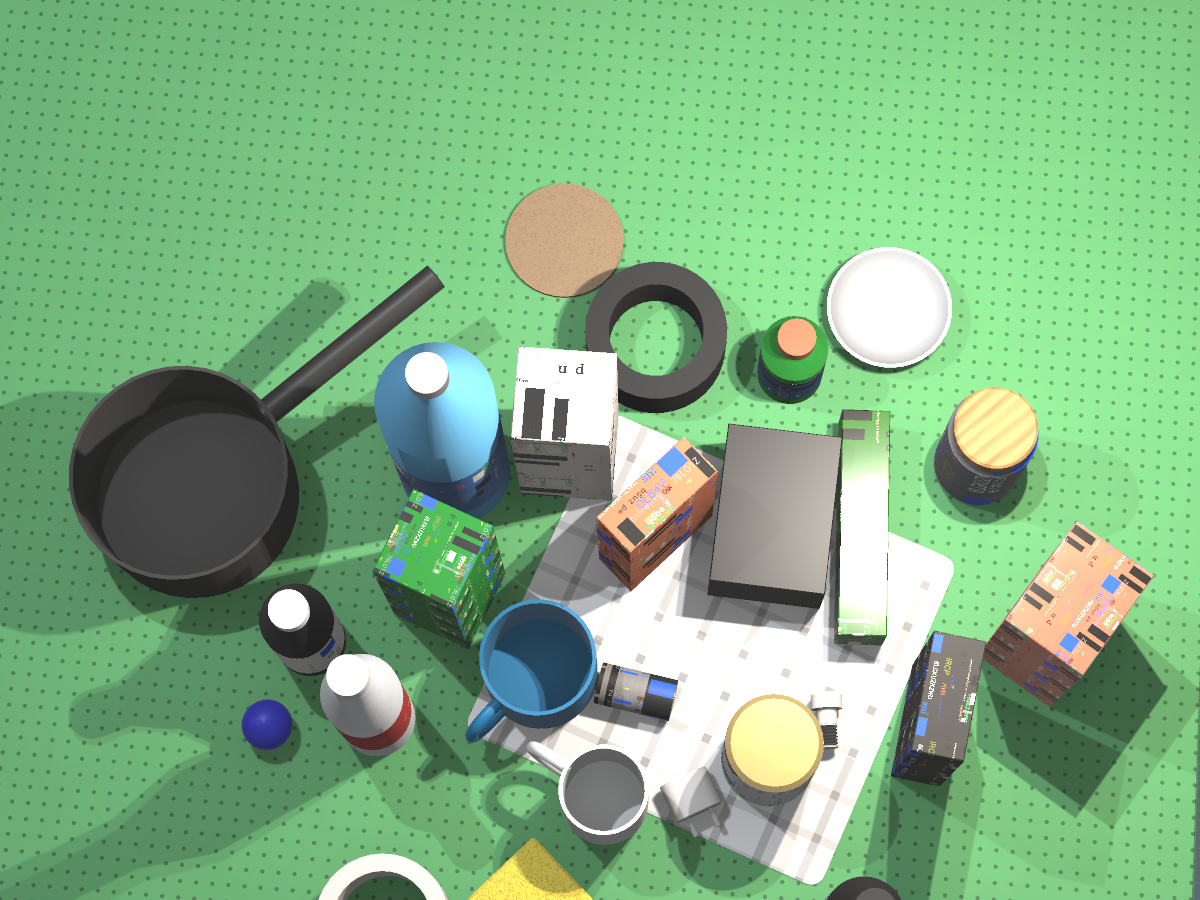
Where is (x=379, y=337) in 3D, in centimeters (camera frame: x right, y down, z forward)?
(-17.2, -8.8, 213.1)

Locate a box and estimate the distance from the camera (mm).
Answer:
(775, 516), 2133 mm

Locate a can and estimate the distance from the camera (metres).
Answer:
(771,749), 2.047 metres

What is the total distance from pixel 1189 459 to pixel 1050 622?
274 mm

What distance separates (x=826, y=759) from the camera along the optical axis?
7.070ft

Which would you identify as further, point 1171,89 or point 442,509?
point 1171,89

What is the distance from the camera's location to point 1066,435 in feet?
7.261

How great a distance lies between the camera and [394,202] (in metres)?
2.266

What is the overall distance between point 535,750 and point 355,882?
0.174m

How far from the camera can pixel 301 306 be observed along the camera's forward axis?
224.7cm

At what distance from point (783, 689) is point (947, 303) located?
0.340 meters

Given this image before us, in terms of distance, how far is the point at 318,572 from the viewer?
219.6cm

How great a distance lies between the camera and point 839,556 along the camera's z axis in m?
2.146

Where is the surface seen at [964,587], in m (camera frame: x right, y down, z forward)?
(0.291, 0.110, 2.186)

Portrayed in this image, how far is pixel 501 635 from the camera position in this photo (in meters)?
2.170

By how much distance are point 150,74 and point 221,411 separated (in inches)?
11.84

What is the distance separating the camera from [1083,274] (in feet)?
7.362

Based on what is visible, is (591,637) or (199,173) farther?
(199,173)
